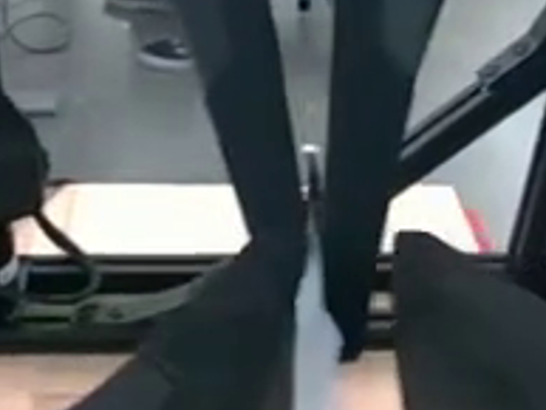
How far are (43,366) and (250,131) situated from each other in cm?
49.4

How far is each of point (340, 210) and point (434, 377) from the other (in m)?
0.036

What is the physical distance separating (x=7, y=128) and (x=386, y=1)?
0.424m

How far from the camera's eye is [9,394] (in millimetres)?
561

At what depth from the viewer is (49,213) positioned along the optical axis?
695mm

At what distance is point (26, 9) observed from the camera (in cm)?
268.8

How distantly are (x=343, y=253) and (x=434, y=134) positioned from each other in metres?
0.412

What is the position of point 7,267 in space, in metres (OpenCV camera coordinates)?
(-0.169, 0.038, 0.581)

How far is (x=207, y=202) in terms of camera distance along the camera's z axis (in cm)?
71.6

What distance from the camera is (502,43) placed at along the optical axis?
2.681 m

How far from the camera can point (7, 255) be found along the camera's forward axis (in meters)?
0.576

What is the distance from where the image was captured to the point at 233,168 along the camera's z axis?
120 mm

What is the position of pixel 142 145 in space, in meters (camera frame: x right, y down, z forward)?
(-0.312, -0.145, 2.180)

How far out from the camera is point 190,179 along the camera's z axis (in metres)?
2.089

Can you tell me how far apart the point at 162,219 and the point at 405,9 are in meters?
0.586

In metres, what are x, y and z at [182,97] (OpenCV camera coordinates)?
(-0.237, -0.282, 2.368)

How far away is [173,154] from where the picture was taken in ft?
7.122
